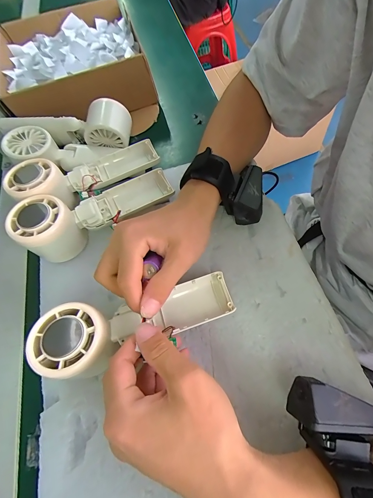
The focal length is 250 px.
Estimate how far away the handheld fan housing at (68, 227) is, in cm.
28.1
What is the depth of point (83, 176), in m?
0.282
